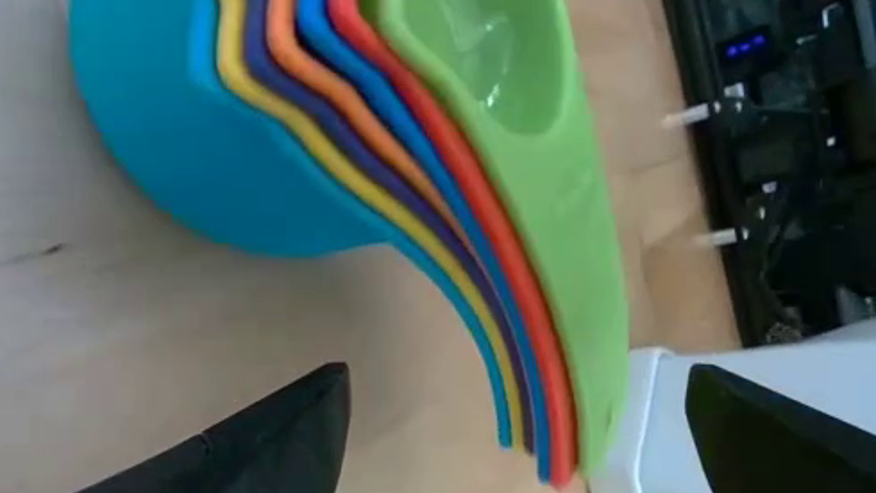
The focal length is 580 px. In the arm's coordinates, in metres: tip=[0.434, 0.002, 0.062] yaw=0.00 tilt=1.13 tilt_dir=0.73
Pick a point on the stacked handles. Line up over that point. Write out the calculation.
Stacked handles: pixel (551, 438)
Going straight down, the gripper lands at: (290, 402)
Offset right in the image ≈ 0.020 m
Offset up in the image ≈ -0.009 m
Image right, in the arm's axes = (cos(yaw), sin(yaw)) = (cos(0.00), sin(0.00)) = (1.000, 0.000)
Image up, in the arm's axes = (-sin(yaw), cos(yaw)) = (0.000, 1.000)
Move = offset right × image right + offset up × image up = 0.020 × (1.000, 0.000) + (-0.009) × (0.000, 1.000) = (0.020, -0.009) m
New position = tip + move = (0.434, 0.002) + (0.020, -0.009) = (0.454, -0.007) m
Length of the move = √(0.020² + (-0.009)²) = 0.022 m
Already lined up (within 0.02 m)? 0.022 ≥ 0.02, so no
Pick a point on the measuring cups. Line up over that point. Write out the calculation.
Measuring cups: pixel (404, 118)
Going straight down, the gripper lands at: (290, 402)
Offset right in the image ≈ -0.039 m, ignoring height (the point only appears right of the landing spot because of the viewpoint)
Offset up in the image ≈ 0.035 m
Image right, in the arm's axes = (cos(yaw), sin(yaw)) = (cos(0.00), sin(0.00)) = (1.000, 0.000)
Image up, in the arm's axes = (-sin(yaw), cos(yaw)) = (0.000, 1.000)
Move = offset right × image right + offset up × image up = -0.039 × (1.000, 0.000) + 0.035 × (0.000, 1.000) = (-0.039, 0.035) m
New position = tip + move = (0.434, 0.002) + (-0.039, 0.035) = (0.395, 0.037) m
Length of the move = √((-0.039)² + 0.035²) = 0.052 m
Already lined up (within 0.02 m)? 0.052 ≥ 0.02, so no
